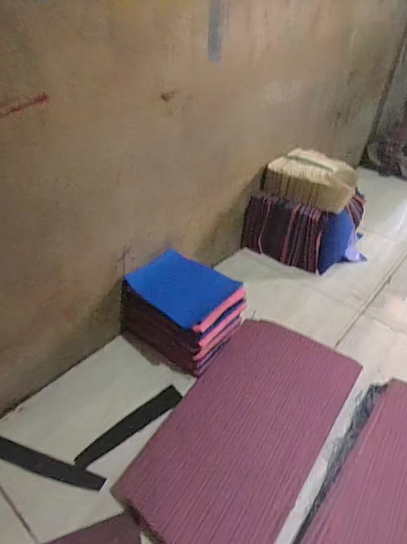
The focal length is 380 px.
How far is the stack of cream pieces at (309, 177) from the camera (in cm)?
107.4
